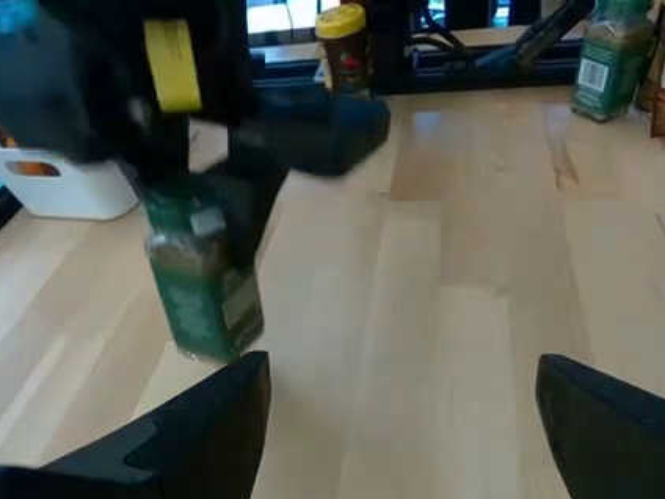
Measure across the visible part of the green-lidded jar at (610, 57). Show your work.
Physical span ≈ 5.7 cm
Edge pixels: (581, 52), (645, 65)
Span in the image = √((645 - 581)² + (65 - 52)²) = 65 px
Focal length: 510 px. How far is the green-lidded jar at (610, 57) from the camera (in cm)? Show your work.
Distance = focal length × physical span / span in the image = 510 × 5.7 / 65 = 44.7 cm
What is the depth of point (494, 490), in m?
0.26
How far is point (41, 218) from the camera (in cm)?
50.3
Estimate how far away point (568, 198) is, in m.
0.41
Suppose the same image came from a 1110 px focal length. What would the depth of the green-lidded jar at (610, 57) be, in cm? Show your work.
Distance = focal length × physical span / span in the image = 1110 × 5.7 / 65 = 97.3 cm
